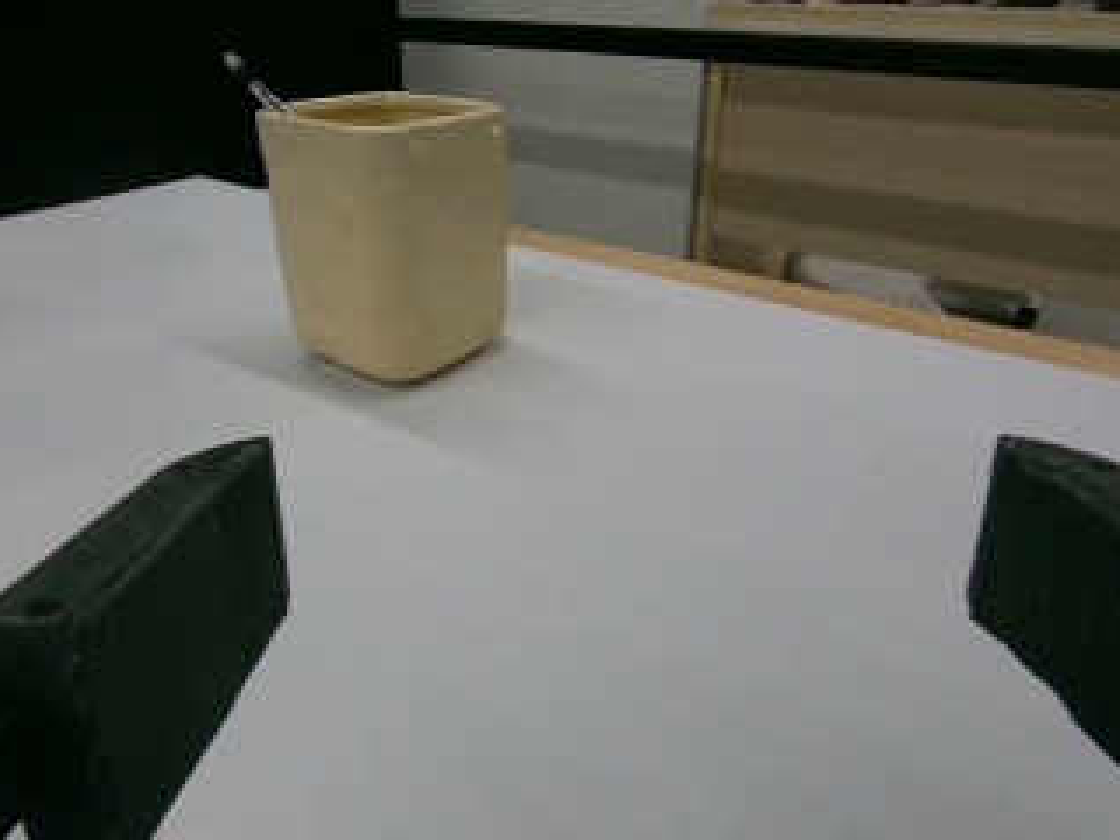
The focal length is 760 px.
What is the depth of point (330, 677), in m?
0.194
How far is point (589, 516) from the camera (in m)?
0.255
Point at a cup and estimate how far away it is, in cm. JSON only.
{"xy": [390, 229], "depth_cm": 29.0}
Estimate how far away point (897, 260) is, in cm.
136.5
